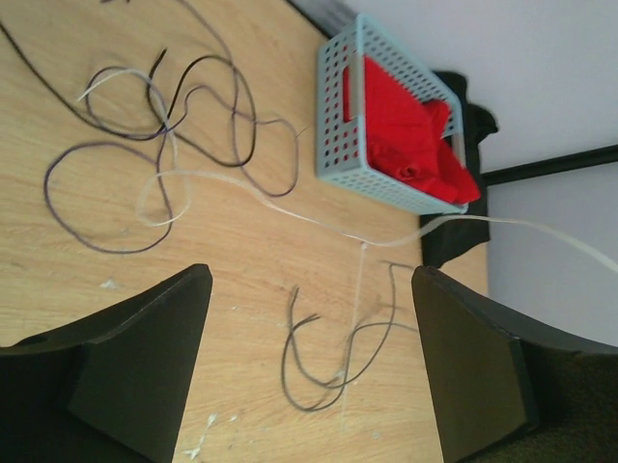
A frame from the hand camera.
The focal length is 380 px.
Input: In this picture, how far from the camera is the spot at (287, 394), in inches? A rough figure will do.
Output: 16
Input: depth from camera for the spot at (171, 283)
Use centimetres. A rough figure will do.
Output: 12
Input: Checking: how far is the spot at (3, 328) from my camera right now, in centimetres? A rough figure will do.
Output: 24
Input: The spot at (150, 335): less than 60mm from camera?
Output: no
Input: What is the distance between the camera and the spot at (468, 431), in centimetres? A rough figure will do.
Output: 10
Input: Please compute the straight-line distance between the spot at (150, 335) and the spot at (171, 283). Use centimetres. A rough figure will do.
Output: 3
